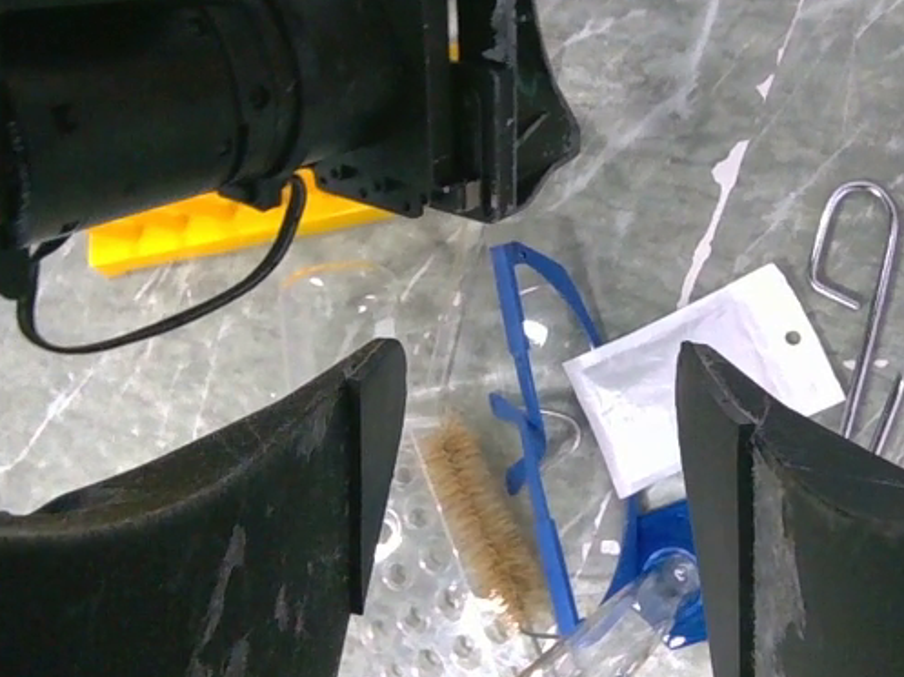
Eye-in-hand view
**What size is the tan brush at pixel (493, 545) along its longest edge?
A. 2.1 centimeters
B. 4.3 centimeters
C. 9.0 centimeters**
C

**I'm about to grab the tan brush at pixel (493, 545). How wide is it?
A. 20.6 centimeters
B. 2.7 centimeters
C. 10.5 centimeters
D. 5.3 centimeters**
B

